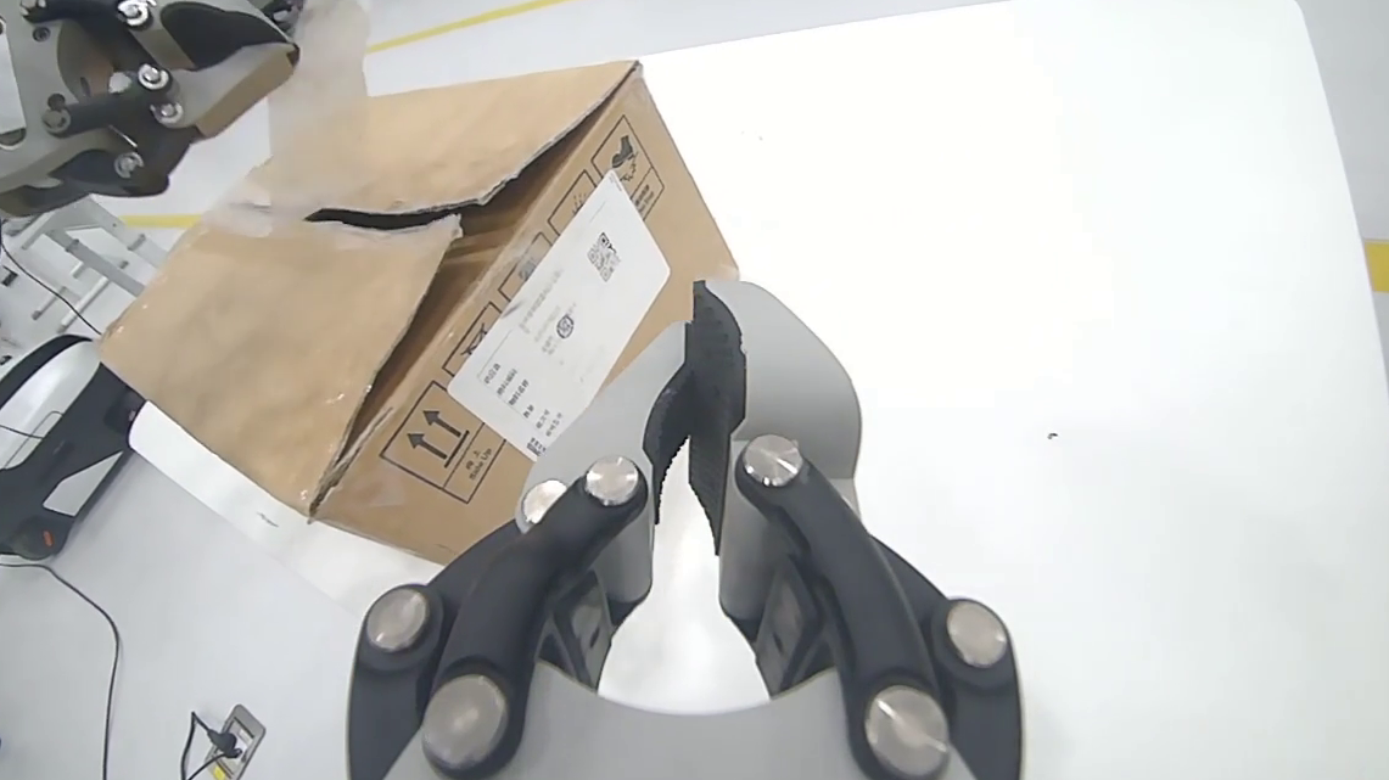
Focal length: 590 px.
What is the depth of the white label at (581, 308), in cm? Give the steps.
Actual size ≈ 12.5 cm
Edges: (493, 428), (644, 224)
Size in the image = √((644 - 493)² + (428 - 224)²) = 254 px
Depth = focal length · actual size / size in the image = 590 · 12.5 / 254 = 29.0 cm
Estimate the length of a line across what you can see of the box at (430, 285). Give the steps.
Actual size ≈ 23.8 cm
Edges: (252, 480), (634, 64)
Size in the image = √((634 - 252)² + (480 - 64)²) = 565 px
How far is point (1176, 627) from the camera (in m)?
0.213
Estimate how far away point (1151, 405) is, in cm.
26.0
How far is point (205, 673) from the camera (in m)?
1.163
